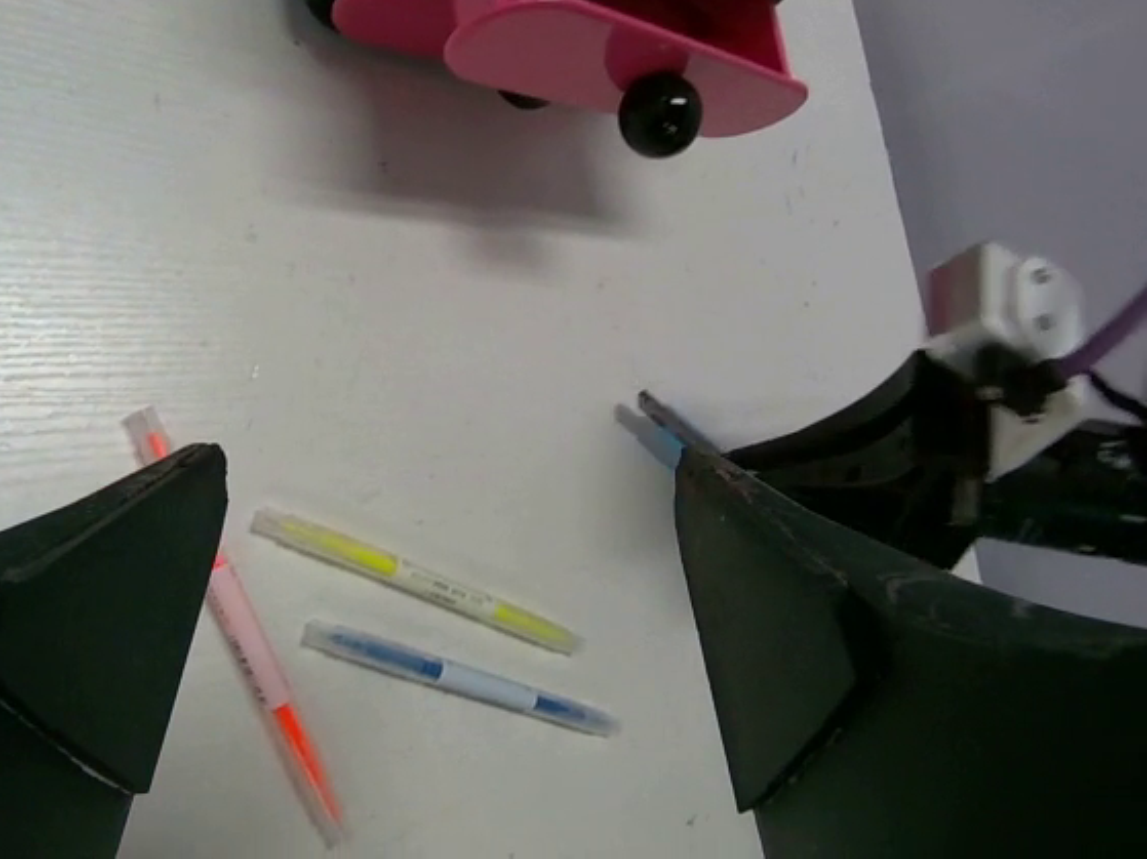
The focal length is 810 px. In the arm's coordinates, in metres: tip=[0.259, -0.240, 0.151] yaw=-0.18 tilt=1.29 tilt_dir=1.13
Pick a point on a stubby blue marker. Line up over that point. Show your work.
Stubby blue marker: pixel (351, 644)
Spot straight below the gripper: (169, 529)
Gap right in the picture ≈ 0.066 m
Gap up in the picture ≈ -0.034 m
Picture right, in the arm's axes = (cos(yaw), sin(yaw)) = (cos(-0.18), sin(-0.18)) = (0.984, -0.179)
Picture up, in the arm's axes = (-sin(yaw), cos(yaw)) = (0.179, 0.984)
Move = gap right × picture right + gap up × picture up = 0.066 × (0.984, -0.179) + (-0.034) × (0.179, 0.984) = (0.059, -0.045) m
New position = tip + move = (0.259, -0.240) + (0.059, -0.045) = (0.318, -0.285) m
Distance to move = √(0.059² + (-0.045)²) = 0.074 m
Lined up before the move (within 0.02 m)? 0.074 ≥ 0.02, so no
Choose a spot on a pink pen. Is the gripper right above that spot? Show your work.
Pink pen: pixel (228, 601)
Spot straight below the gripper: (169, 529)
Gap right in the picture ≈ 0.020 m
Gap up in the picture ≈ -0.021 m
Picture right, in the arm's axes = (cos(yaw), sin(yaw)) = (cos(-0.18), sin(-0.18)) = (0.984, -0.179)
Picture up, in the arm's axes = (-sin(yaw), cos(yaw)) = (0.179, 0.984)
Move = gap right × picture right + gap up × picture up = 0.020 × (0.984, -0.179) + (-0.021) × (0.179, 0.984) = (0.016, -0.024) m
New position = tip + move = (0.259, -0.240) + (0.016, -0.024) = (0.275, -0.264) m
Distance to move = √(0.016² + (-0.024)²) = 0.029 m
Lined up (within 0.02 m)? 0.029 ≥ 0.02, so no
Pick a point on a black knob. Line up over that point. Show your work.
Black knob: pixel (661, 111)
Spot straight below the gripper: (169, 529)
Gap right in the picture ≈ 0.117 m
Gap up in the picture ≈ 0.146 m
Picture right, in the arm's axes = (cos(yaw), sin(yaw)) = (cos(-0.18), sin(-0.18)) = (0.984, -0.179)
Picture up, in the arm's axes = (-sin(yaw), cos(yaw)) = (0.179, 0.984)
Move = gap right × picture right + gap up × picture up = 0.117 × (0.984, -0.179) + 0.146 × (0.179, 0.984) = (0.141, 0.123) m
New position = tip + move = (0.259, -0.240) + (0.141, 0.123) = (0.400, -0.117) m
Distance to move = √(0.141² + 0.123²) = 0.187 m
Lined up before the move (within 0.02 m)? 0.187 ≥ 0.02, so no
